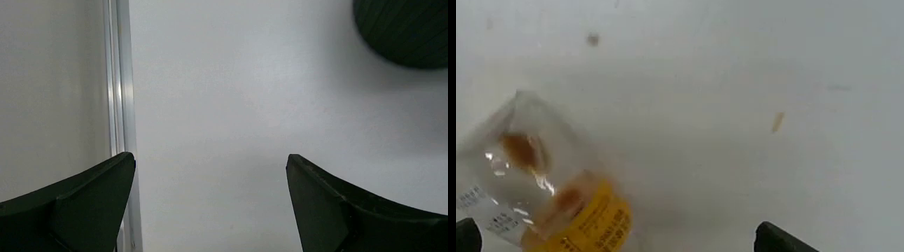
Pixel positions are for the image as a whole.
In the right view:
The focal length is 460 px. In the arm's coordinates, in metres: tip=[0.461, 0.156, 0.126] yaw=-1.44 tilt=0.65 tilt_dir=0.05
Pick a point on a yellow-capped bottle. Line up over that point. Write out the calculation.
Yellow-capped bottle: pixel (567, 226)
Going straight down, the gripper lands at: (611, 158)
Offset right in the image ≈ -0.021 m
Offset up in the image ≈ -0.022 m
Image right, in the arm's axes = (cos(yaw), sin(yaw)) = (cos(-1.44), sin(-1.44)) = (0.130, -0.991)
Image up, in the arm's axes = (-sin(yaw), cos(yaw)) = (0.991, 0.130)
Move = offset right × image right + offset up × image up = -0.021 × (0.130, -0.991) + (-0.022) × (0.991, 0.130) = (-0.025, 0.018) m
New position = tip + move = (0.461, 0.156) + (-0.025, 0.018) = (0.436, 0.174) m
Length of the move = √((-0.025)² + 0.018²) = 0.031 m
Lined up to begin with (within 0.02 m)? 0.031 ≥ 0.02, so no
